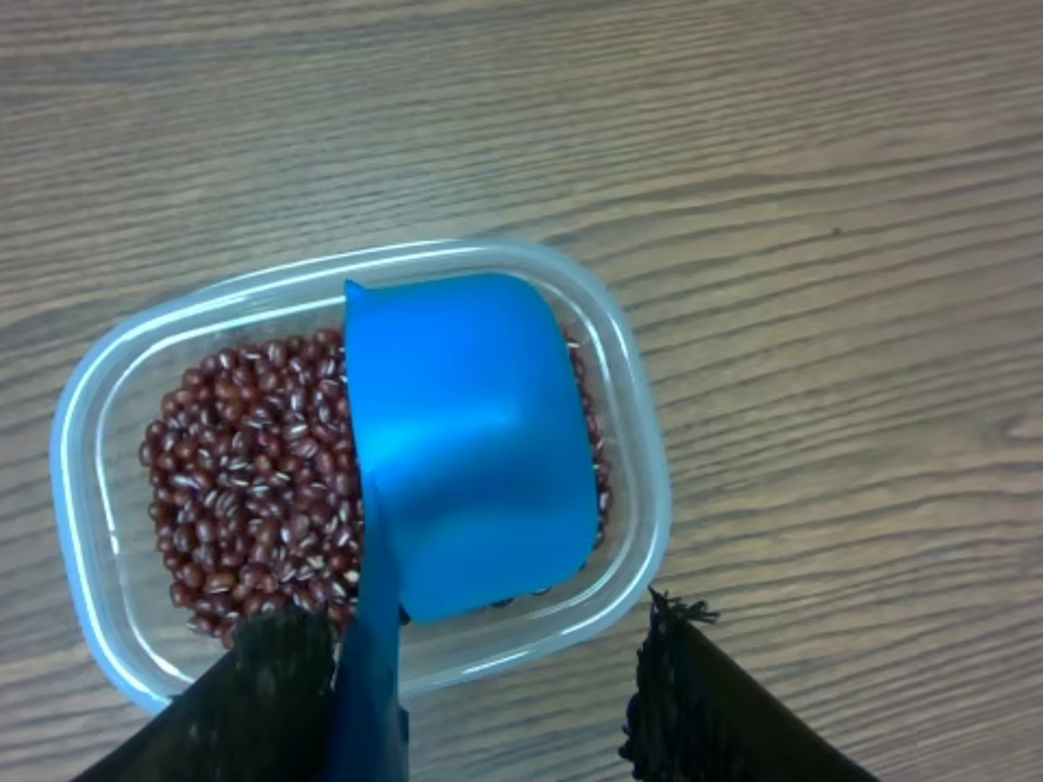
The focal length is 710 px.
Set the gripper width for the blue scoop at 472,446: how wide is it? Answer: 4.9 cm.
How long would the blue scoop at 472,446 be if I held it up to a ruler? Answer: 7.6 cm.
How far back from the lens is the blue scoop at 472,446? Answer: 14.5 cm.
